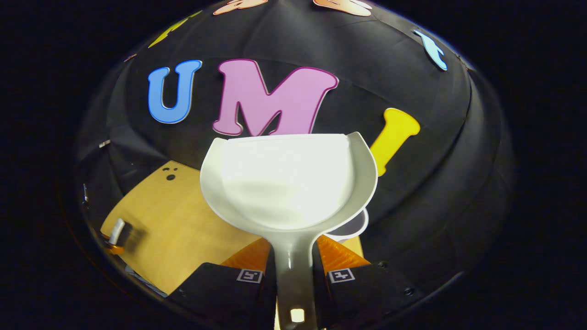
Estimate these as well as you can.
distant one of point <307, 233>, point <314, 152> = point <314, 152>
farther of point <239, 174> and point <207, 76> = point <207, 76>
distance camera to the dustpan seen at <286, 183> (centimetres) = 17.8
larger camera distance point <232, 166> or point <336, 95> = point <336, 95>
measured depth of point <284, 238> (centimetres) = 11.5
